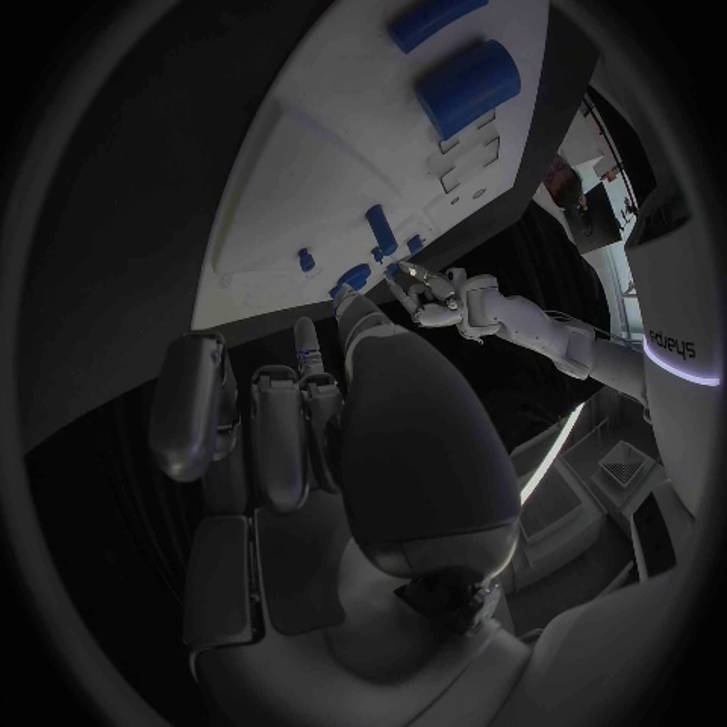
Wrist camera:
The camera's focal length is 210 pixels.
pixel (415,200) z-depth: 210 mm.
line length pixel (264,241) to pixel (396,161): 120 mm.
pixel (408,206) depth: 215 mm.
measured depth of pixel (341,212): 153 mm.
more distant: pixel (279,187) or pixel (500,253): Pixel (500,253).
